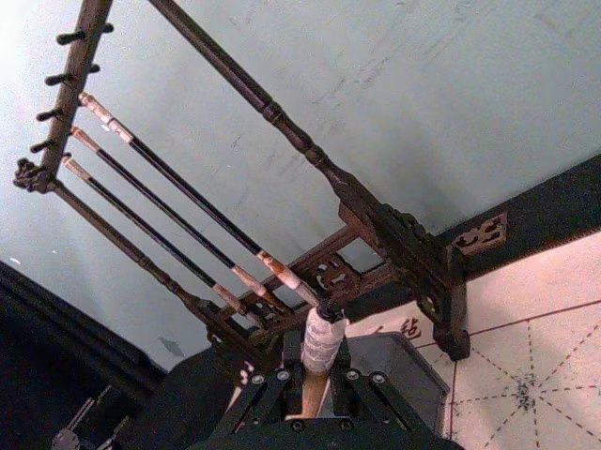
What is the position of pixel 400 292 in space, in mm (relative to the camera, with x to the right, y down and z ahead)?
(100, 66, 362)

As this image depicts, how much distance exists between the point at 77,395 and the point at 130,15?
89.1 centimetres

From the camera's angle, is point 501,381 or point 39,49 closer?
point 501,381

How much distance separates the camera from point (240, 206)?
47.9 centimetres

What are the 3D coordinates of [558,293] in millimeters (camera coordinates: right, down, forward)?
(161, 42, 226)

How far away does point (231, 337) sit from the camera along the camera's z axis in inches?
16.75

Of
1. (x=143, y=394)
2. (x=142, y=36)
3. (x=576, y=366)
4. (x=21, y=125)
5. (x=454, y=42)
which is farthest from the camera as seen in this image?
(x=143, y=394)

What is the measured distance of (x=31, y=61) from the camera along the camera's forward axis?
17.95 inches

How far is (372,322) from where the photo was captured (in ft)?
1.196

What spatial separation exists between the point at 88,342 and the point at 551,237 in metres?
1.009

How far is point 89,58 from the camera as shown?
27.6 cm

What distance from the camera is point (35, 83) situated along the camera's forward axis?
478mm

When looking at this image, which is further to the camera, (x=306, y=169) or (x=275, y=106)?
(x=306, y=169)

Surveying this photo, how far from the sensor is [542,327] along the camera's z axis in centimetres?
21.9

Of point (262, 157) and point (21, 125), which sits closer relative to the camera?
point (262, 157)

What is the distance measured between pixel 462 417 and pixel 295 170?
28.2 cm

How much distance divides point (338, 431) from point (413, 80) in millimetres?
283

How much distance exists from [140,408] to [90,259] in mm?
442

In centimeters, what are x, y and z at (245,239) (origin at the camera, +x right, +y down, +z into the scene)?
(-4.4, 1.2, 31.2)

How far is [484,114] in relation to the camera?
0.998 feet

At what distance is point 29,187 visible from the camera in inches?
15.74

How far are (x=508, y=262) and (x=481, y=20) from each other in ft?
0.590

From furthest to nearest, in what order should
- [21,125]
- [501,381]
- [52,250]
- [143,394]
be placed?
1. [143,394]
2. [52,250]
3. [21,125]
4. [501,381]
